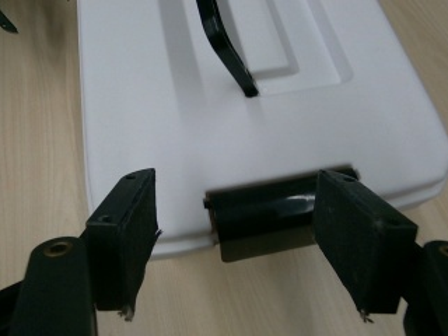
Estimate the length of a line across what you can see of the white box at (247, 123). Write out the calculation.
Real span ≈ 17.8 cm
Edge pixels: (84, 131), (438, 114)
Span in the image = sqrt((438 - 84)^2 + (131 - 114)^2) = 354 px
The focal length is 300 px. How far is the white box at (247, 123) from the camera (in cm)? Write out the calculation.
Depth = focal length * real span / span in the image = 300 * 17.8 / 354 = 15.1 cm
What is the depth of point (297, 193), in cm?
13.1
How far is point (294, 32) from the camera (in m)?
0.179
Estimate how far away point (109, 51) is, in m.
0.172
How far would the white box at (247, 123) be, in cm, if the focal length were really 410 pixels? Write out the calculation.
Depth = focal length * real span / span in the image = 410 * 17.8 / 354 = 20.6 cm
